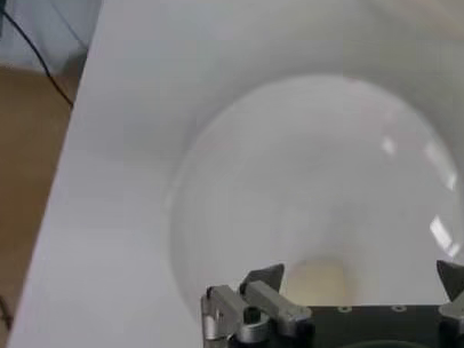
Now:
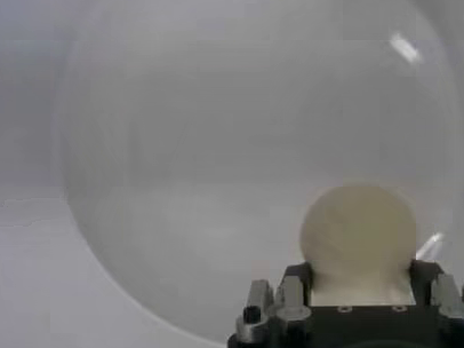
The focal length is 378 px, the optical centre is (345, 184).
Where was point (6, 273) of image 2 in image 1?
[105, 266]
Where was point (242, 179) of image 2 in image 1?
[286, 243]
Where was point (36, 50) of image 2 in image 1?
[175, 120]
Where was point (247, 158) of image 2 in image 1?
[294, 229]
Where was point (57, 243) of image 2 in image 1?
[145, 255]
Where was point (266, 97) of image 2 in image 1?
[320, 189]
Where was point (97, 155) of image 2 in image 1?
[194, 202]
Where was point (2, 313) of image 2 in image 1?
[93, 294]
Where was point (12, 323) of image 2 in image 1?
[96, 303]
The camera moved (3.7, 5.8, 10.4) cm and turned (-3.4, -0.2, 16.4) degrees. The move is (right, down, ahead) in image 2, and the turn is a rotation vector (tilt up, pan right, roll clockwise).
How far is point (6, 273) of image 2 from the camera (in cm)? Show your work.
In image 1: (105, 266)
Lens distortion: too large to triangulate
Estimated depth ~ 26.3 cm
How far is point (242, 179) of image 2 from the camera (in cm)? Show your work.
In image 1: (286, 243)
Lens distortion: small
With the camera's turn undone = (286, 243) rotated by (3.4, 0.2, -16.4) degrees = (304, 234)
Parallax in x = 304 - 242 = 62 px
Pixels from centre = 304 - 345 = -41 px
Depth = (focal length * move right - pixels from centre * move ahead) / parallax = (378 * 3.7 - (-41) * 10.4) / 62 = (1398.6 - (-426.4)) / 62 = 1825 / 62 = 29.4 cm
